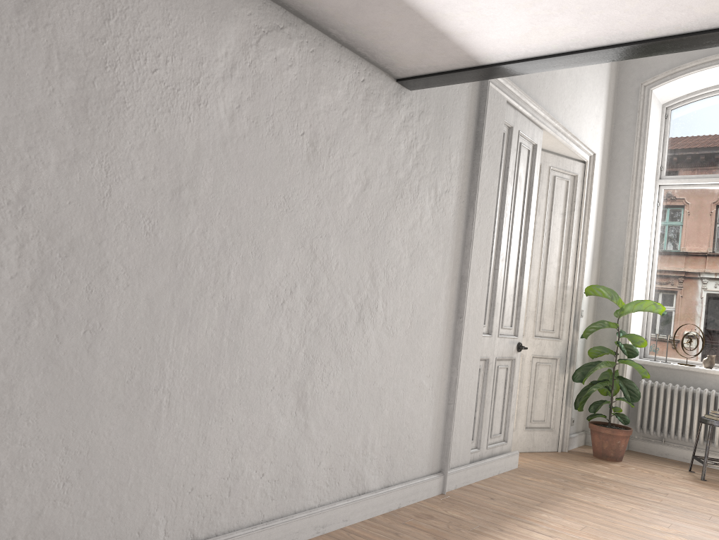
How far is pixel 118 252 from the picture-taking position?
88.1 inches

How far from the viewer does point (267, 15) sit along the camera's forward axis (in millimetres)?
2737

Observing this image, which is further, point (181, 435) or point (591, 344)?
point (591, 344)

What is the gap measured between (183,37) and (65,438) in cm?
152

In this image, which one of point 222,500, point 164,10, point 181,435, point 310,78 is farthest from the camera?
point 310,78

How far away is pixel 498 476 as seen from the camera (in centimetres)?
476

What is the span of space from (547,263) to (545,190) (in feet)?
2.24

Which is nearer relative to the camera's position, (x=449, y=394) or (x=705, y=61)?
(x=449, y=394)

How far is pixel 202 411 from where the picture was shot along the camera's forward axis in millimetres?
2574

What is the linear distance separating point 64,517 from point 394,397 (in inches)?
77.7

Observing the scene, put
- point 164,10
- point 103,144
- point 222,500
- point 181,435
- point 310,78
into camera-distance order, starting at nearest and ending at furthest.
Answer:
point 103,144
point 164,10
point 181,435
point 222,500
point 310,78

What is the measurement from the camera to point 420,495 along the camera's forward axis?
12.9 ft

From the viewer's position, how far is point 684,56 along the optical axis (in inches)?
250

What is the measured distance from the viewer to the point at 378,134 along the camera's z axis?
3.42m

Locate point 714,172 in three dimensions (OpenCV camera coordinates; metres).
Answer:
(3.70, -1.01, 6.53)

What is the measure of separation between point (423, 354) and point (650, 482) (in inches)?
104

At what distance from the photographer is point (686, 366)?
6208 millimetres

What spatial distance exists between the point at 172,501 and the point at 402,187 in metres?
2.07

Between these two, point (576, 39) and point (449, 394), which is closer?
point (576, 39)

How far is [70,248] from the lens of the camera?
6.88 feet

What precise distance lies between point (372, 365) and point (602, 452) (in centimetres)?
341

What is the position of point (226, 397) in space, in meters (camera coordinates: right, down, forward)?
(-0.57, 0.54, 2.67)

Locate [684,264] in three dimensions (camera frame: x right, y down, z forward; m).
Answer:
(3.43, -0.06, 6.60)
